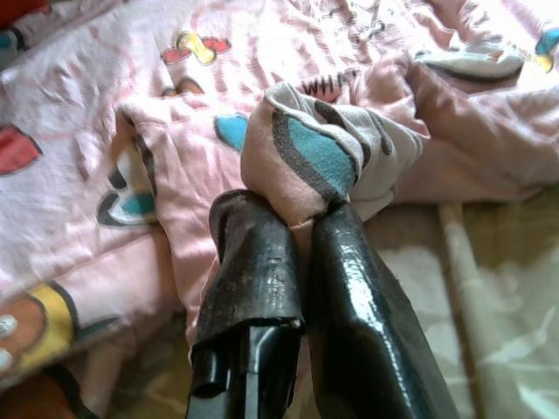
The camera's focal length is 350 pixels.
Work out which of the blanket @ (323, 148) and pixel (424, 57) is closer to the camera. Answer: the blanket @ (323, 148)
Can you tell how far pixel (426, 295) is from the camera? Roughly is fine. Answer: roughly 0.26 m
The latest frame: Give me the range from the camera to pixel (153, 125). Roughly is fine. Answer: roughly 0.29 m
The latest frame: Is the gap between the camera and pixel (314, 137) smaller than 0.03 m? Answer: no
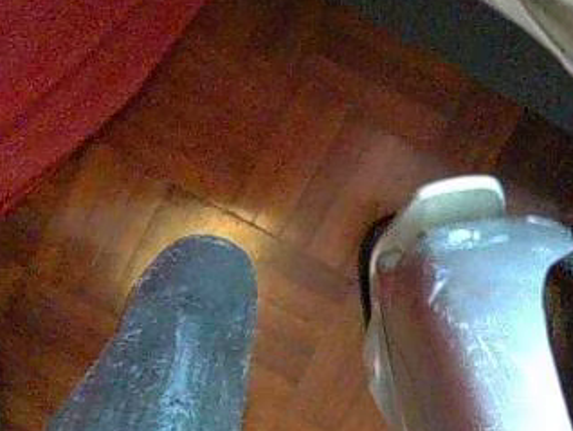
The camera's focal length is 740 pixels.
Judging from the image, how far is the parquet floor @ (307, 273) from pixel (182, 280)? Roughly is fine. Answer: roughly 0.55 m
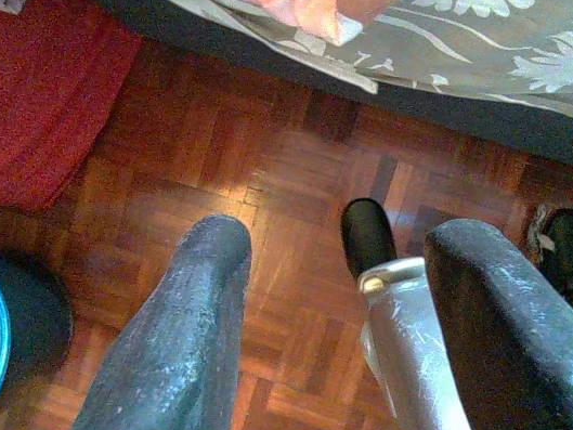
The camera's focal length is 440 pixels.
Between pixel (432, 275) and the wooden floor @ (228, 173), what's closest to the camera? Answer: pixel (432, 275)
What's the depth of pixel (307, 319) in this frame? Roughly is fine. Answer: roughly 0.68 m
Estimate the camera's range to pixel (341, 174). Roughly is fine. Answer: roughly 0.66 m
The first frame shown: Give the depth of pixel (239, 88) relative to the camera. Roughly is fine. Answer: roughly 0.46 m
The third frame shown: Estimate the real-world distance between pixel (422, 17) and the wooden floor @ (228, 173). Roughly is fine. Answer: roughly 0.43 m
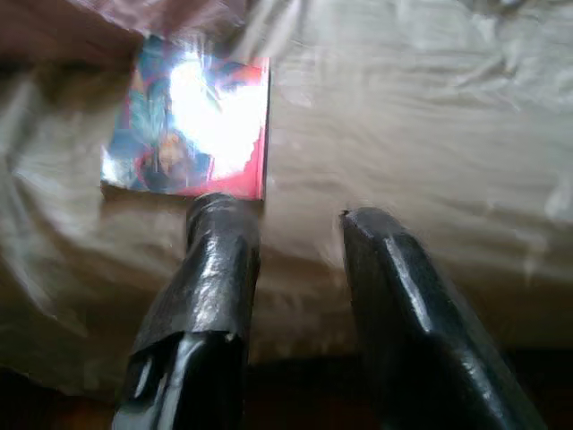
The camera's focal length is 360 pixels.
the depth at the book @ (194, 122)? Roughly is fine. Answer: roughly 0.38 m
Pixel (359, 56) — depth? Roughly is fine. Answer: roughly 0.51 m
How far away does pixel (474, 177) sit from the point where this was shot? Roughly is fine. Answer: roughly 0.39 m
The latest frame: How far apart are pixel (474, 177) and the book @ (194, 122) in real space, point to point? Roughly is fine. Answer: roughly 0.31 m
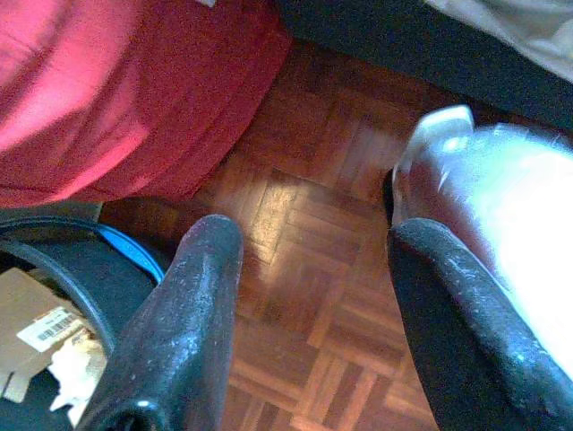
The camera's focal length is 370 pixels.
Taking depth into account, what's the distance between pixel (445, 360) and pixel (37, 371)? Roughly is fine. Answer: roughly 0.62 m
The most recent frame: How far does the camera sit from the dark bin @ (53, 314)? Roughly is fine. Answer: roughly 0.49 m
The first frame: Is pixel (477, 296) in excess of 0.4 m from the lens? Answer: no
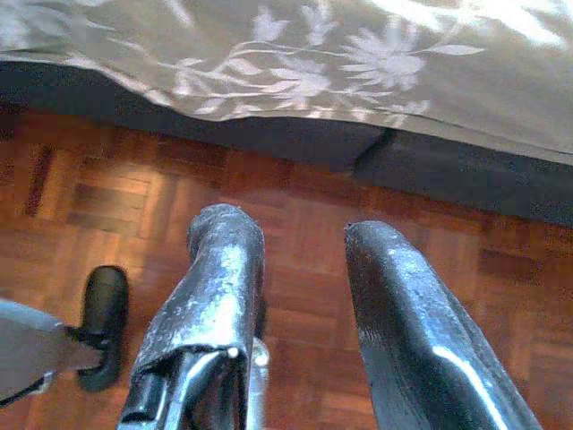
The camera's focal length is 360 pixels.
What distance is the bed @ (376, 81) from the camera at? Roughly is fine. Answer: roughly 0.39 m
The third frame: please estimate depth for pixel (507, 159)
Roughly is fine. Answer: roughly 0.63 m
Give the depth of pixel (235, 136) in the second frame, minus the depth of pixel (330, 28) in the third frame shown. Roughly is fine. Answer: 0.38 m
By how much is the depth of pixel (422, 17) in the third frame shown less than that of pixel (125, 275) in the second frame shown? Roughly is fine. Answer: 0.35 m
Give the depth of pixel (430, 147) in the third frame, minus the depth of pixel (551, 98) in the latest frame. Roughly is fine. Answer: 0.27 m
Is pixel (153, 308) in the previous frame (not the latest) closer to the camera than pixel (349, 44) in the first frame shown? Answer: yes
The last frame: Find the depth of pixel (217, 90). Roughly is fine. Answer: roughly 0.41 m
